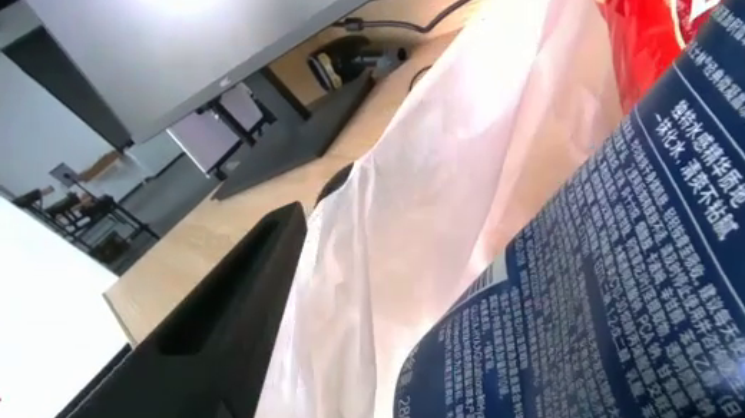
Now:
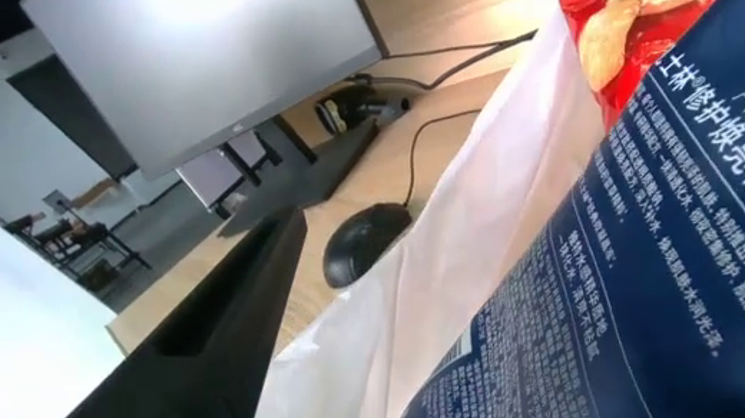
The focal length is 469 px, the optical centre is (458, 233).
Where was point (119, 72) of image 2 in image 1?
[98, 27]
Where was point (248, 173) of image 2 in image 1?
[245, 137]
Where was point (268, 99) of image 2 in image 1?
[256, 49]
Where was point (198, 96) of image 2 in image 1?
[182, 50]
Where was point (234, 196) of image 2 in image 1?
[232, 162]
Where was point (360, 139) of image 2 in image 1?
[355, 93]
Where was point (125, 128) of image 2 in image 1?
[110, 88]
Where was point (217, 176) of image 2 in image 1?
[214, 141]
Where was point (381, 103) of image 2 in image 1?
[377, 54]
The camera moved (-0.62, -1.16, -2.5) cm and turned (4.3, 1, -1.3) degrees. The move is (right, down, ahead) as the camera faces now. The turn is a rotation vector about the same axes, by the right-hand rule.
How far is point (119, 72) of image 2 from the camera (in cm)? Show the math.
In image 1: (98, 27)
Lens distortion: small
Without the rotation = (98, 27) rotated by (-4.3, -1, 1.3) degrees = (100, 57)
Shift in x = 100 − 119 = -19 px
Pixels from centre = 100 − 458 = -358 px
Depth = (focal length × move right − pixels from centre × move ahead) / shift = (469 × (-0.62) − (-358) × (-2.5)) / (-19) = (-290.78 − 895) / (-19) = -1185.78 / (-19) = 62.4 cm
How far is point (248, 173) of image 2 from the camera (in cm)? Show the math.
In image 1: (245, 137)
Lens distortion: small
Without the rotation = (245, 137) rotated by (-4.3, -1, 1.3) degrees = (240, 168)
Shift in x = 240 − 248 = -8 px, too small to triangulate
Depth by eye ≈ 104.9 cm
